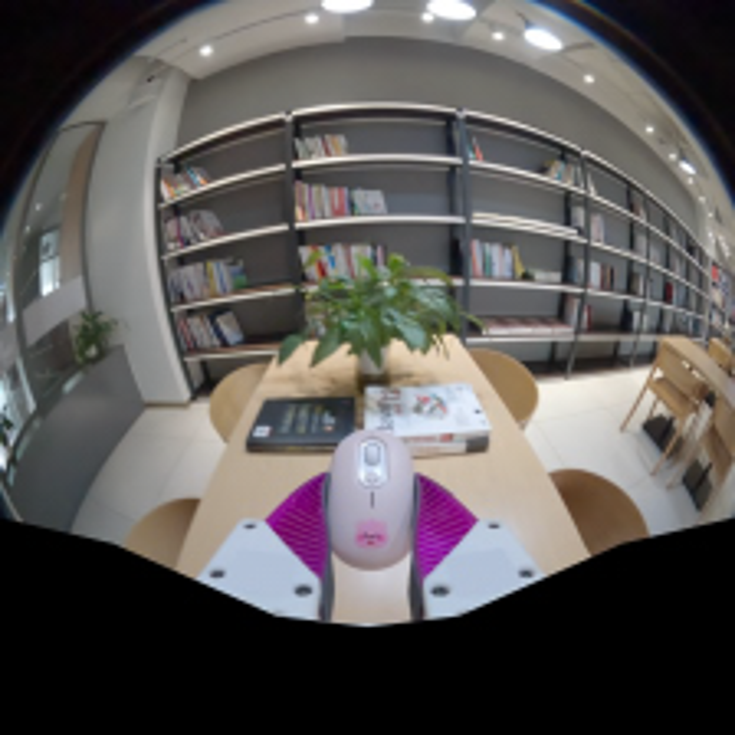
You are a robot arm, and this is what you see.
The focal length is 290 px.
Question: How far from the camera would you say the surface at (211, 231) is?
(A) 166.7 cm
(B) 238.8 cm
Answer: (A) 166.7 cm

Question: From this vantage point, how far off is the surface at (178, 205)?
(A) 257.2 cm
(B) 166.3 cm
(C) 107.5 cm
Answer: (B) 166.3 cm

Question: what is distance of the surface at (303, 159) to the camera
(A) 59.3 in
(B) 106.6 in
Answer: (A) 59.3 in

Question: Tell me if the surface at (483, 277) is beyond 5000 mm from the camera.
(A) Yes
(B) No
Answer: (B) No

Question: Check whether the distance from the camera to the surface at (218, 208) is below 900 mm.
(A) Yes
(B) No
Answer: (B) No

